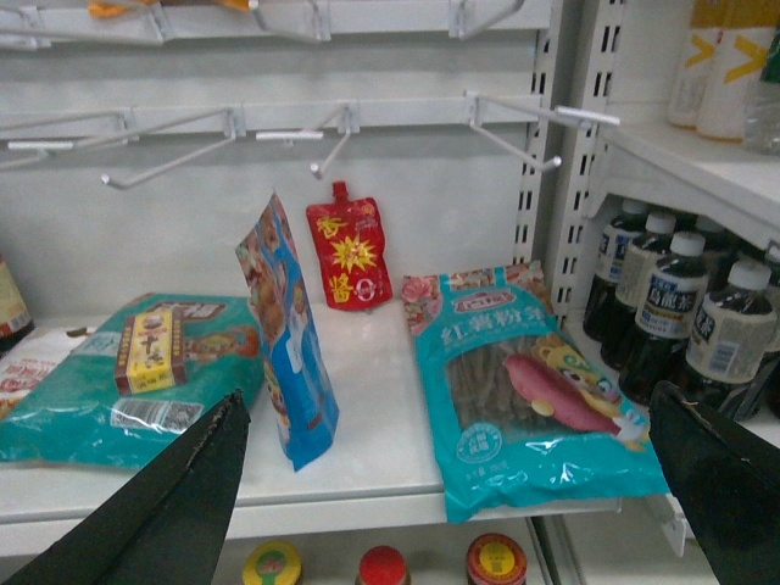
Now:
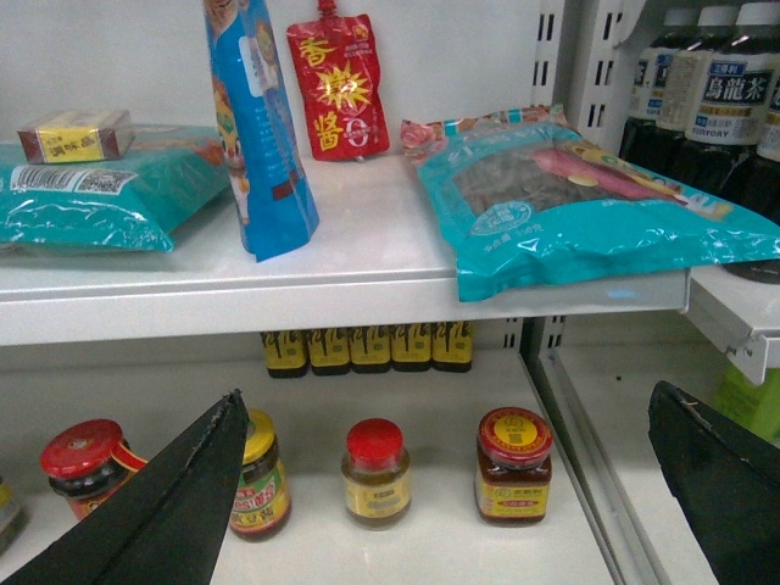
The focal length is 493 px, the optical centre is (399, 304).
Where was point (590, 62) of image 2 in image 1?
[563, 223]
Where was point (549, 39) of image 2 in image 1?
[528, 209]
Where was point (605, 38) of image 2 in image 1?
[575, 209]
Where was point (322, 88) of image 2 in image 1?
[336, 254]
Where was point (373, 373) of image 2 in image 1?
hidden
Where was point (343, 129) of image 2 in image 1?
[353, 288]
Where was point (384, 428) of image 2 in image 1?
[390, 558]
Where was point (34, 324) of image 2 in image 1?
hidden
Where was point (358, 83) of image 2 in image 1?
[366, 249]
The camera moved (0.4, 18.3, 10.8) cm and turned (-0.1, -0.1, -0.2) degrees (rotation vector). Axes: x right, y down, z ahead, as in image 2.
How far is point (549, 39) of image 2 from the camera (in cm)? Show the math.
Same point in image 1: (528, 209)
Lens distortion: small
Corrected for the turn = (528, 209) rotated by (0.1, 0.1, 0.2) degrees = (529, 209)
Disparity in y = 209 - 39 = 170 px
Pixels from centre = 209 - 304 = -95 px
Depth = (focal length × move down - pixels from centre × move ahead) / disparity = (493 × 18.3 - (-95) × 10.8) / 170 = (9021.9 - (-1026)) / 170 = 10047.9 / 170 = 59.1 cm
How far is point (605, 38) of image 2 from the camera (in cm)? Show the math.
Same point in image 1: (575, 209)
Lens distortion: small
Corrected for the turn = (575, 209) rotated by (0.1, 0.1, 0.2) degrees = (576, 209)
Disparity in y = 209 - 38 = 171 px
Pixels from centre = 209 - 304 = -95 px
Depth = (focal length × move down - pixels from centre × move ahead) / disparity = (493 × 18.3 - (-95) × 10.8) / 171 = (9021.9 - (-1026)) / 171 = 10047.9 / 171 = 58.8 cm
